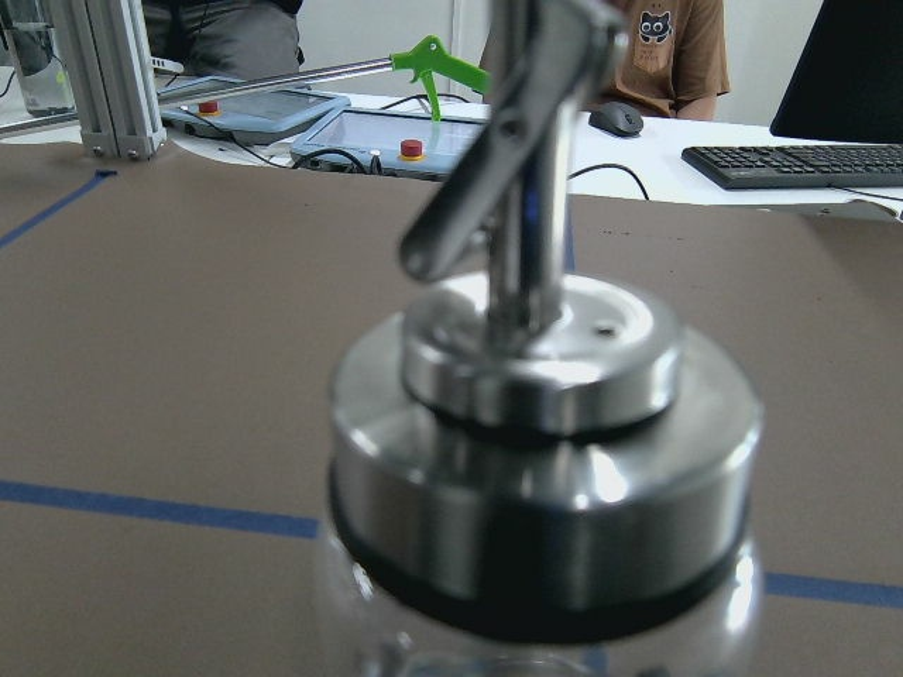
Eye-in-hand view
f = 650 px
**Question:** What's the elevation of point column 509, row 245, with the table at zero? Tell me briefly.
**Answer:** Point column 509, row 245 is 14.4cm above the table.

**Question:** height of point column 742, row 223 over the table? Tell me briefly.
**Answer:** Point column 742, row 223 is 0.0cm above the table.

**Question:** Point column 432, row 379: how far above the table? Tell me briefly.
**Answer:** Relative to the table, the height of point column 432, row 379 is 11.5cm.

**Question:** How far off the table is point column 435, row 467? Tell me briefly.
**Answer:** Measured up from the table, point column 435, row 467 is at 10.4cm.

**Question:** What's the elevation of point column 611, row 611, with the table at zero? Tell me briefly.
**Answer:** Measured up from the table, point column 611, row 611 is at 7.3cm.

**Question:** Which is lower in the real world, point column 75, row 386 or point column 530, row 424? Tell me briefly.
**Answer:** The one that's lower is point column 75, row 386.

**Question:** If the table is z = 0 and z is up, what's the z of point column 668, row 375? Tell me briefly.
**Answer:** Measured up from the table, point column 668, row 375 is at 11.7cm.

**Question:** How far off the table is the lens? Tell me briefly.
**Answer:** The camera is 21.9cm above the table.

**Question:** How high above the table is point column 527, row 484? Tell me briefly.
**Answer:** Measured up from the table, point column 527, row 484 is at 10.6cm.

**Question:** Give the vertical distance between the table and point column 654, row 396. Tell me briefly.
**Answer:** Measured up from the table, point column 654, row 396 is at 11.4cm.

